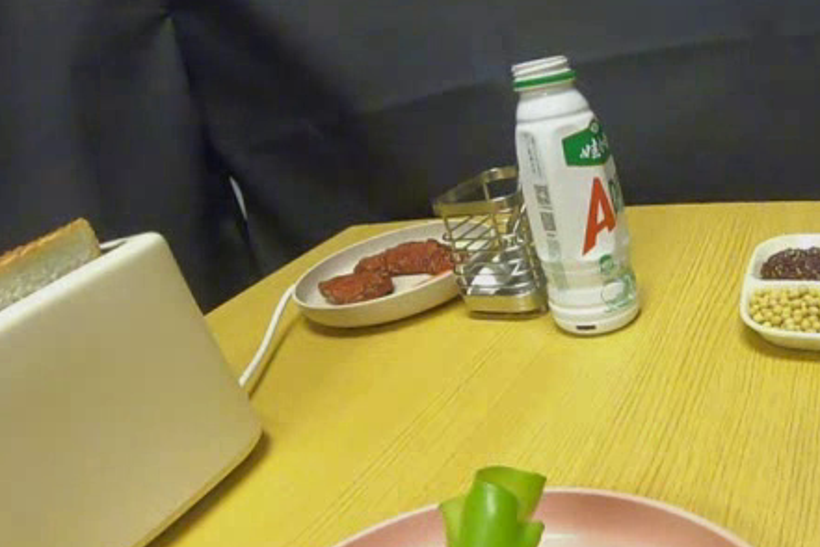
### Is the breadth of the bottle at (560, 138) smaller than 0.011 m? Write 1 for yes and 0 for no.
0

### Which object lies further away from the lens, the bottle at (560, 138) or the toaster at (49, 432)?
Looks like the bottle.

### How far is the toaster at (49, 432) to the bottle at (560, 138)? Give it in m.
Roughly 0.145 m in a straight line.

